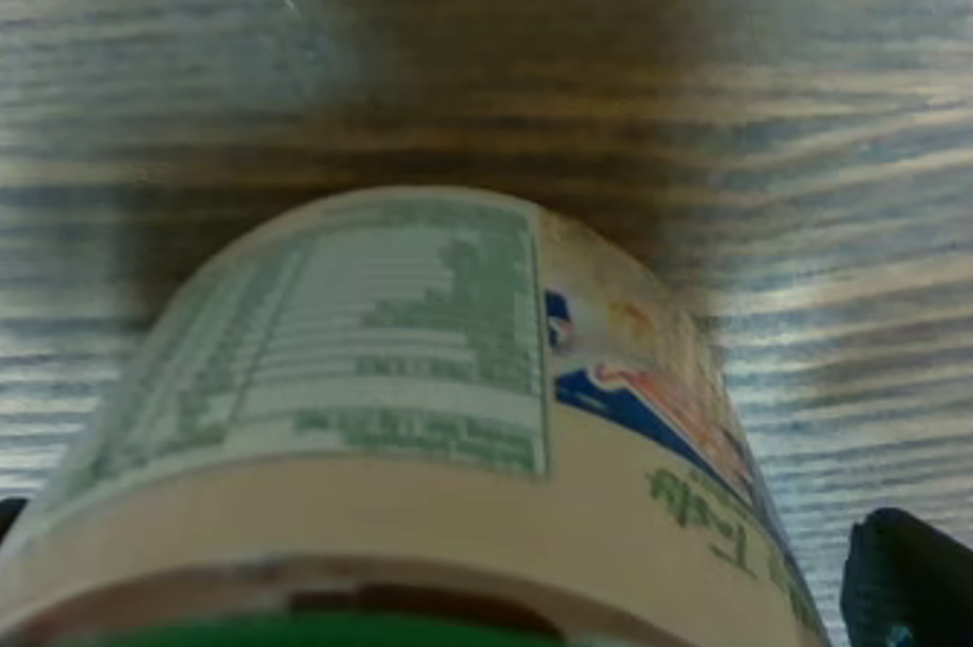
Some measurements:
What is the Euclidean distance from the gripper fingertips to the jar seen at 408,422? ~4 cm
